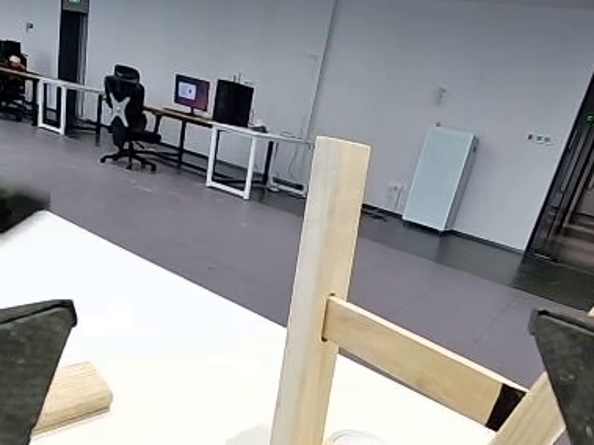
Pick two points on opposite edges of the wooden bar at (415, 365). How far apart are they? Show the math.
Real size ≈ 2.8 cm
Opposite edges: (406, 385), (429, 340)
Size in pixels = √((429 − 406)² + (385 − 340)²) = 51 px
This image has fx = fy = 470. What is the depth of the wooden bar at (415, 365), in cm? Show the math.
Distance = focal length × real size ÷ size in pixels = 470 × 2.8 ÷ 51 = 25.8 cm
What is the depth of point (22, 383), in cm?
7.8
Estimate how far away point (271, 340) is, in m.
0.534
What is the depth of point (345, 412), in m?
0.430
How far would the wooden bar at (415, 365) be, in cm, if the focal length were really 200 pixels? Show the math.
Distance = focal length × real size ÷ size in pixels = 200 × 2.8 ÷ 51 = 11.0 cm
